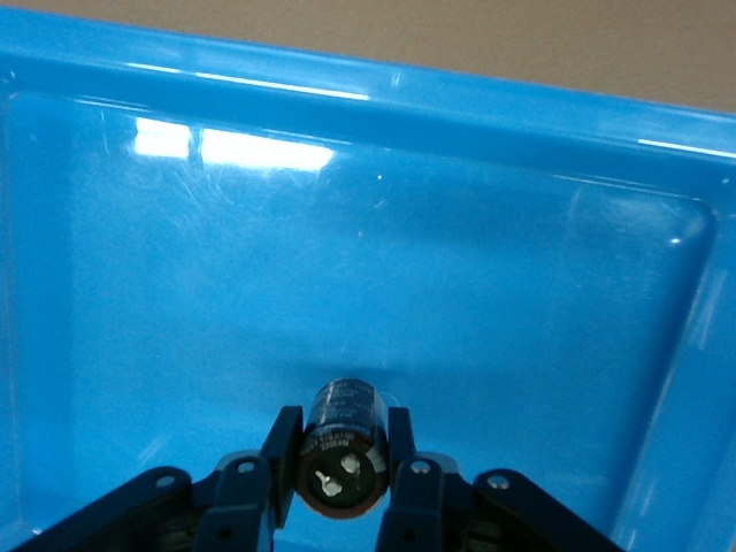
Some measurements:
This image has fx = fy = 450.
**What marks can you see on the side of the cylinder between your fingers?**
Small, light-coloured printed text

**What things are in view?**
A blue tray, a capacitor, black gripper fingers and a brown surface

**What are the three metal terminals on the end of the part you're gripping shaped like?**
There are only two metal terminals on that end, and they look like small, bent silvery tabs.

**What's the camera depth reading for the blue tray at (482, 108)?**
~136 mm

